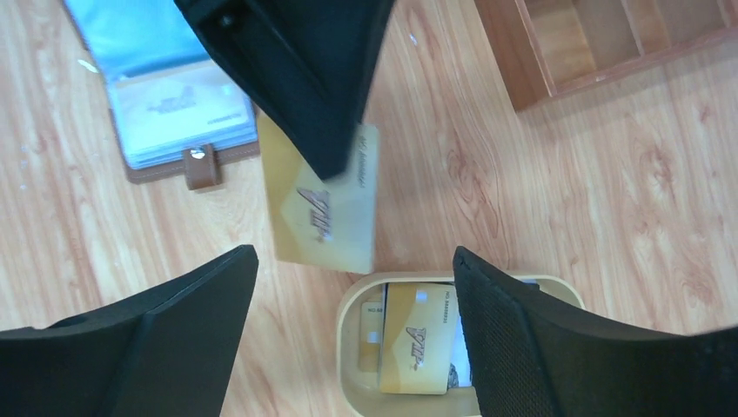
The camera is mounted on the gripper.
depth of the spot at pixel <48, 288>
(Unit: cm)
I'd say 26.5 centimetres.
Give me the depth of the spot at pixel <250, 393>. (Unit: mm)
Roughly 283 millimetres.
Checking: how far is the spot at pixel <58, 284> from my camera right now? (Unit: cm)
About 26.7 centimetres.
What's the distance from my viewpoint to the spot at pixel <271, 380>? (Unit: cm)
Maybe 28.6 centimetres.
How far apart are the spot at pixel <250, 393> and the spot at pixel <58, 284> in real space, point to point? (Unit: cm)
roughly 15.9 centimetres
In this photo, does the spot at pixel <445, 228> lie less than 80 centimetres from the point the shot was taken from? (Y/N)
Y
